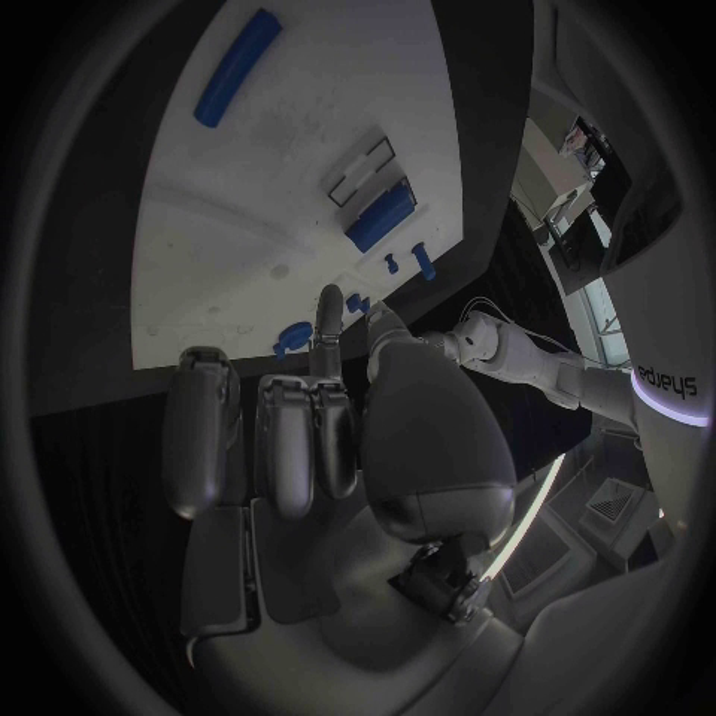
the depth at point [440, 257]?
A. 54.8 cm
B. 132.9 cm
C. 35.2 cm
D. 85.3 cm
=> C
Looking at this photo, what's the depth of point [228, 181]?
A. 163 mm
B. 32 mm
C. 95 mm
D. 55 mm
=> C
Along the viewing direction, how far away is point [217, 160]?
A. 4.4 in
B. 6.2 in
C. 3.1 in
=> C
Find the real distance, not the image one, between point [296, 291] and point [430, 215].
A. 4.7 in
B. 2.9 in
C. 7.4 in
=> C
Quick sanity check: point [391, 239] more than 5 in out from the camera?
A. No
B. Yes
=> B
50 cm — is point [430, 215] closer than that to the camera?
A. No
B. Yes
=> B
